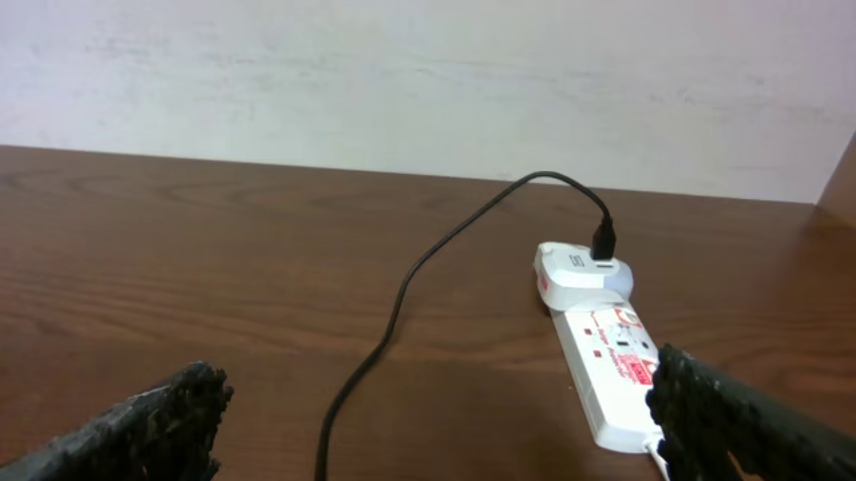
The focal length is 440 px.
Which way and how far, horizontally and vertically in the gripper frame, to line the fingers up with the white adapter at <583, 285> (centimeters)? 12.0 centimeters to the right, 9.8 centimeters down.
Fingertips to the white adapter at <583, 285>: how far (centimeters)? 26.5 centimeters.
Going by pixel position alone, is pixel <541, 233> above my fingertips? Yes.
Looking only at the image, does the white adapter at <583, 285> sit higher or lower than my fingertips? Higher.
